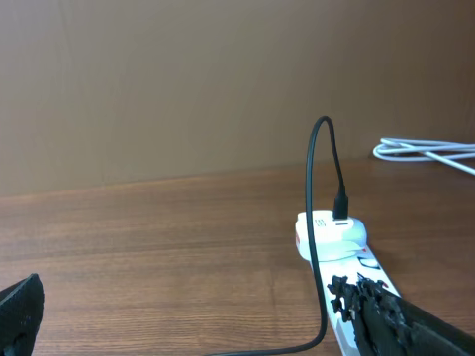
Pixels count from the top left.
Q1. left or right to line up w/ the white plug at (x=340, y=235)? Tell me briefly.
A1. Hmm, right.

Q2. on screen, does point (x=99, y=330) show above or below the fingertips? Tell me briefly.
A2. In the shot, point (x=99, y=330) is below the fingertips.

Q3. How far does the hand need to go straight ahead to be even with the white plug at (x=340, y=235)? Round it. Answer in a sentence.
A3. That'd be 8 inches.

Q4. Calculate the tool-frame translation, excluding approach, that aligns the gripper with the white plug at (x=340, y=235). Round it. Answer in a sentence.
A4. Go 6 inches right and 5 inches down.

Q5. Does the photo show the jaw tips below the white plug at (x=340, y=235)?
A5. Yes.

